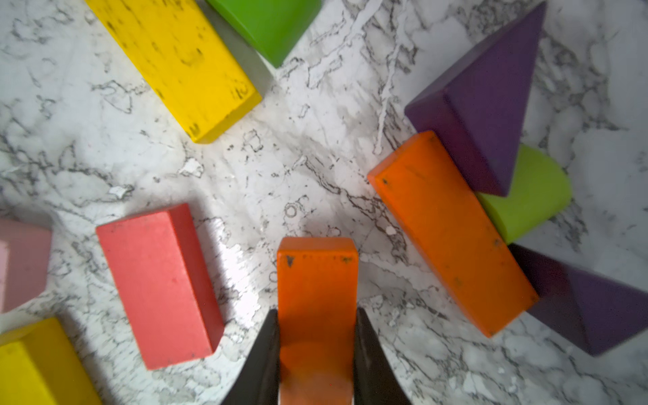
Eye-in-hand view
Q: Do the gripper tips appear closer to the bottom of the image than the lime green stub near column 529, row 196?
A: yep
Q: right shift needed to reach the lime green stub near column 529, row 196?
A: yep
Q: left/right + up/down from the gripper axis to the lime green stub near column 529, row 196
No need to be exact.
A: 8 cm right / 5 cm up
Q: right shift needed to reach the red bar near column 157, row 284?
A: nope
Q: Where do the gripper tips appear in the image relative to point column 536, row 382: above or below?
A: above
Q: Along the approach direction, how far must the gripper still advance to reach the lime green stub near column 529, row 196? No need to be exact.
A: approx. 2 cm
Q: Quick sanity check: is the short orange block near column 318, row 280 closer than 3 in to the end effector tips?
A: yep
